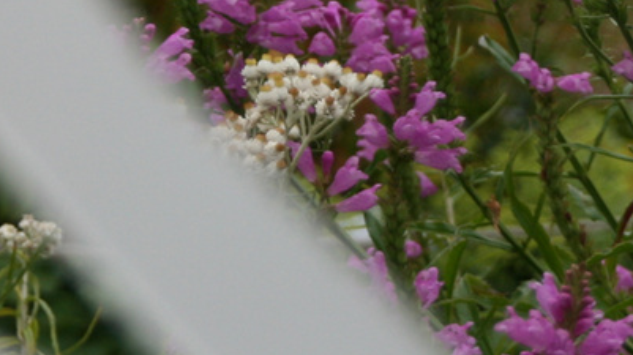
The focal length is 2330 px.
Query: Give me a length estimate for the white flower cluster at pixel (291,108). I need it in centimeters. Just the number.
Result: 6.7
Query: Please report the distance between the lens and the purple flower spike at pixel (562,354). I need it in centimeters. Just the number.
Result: 81.8
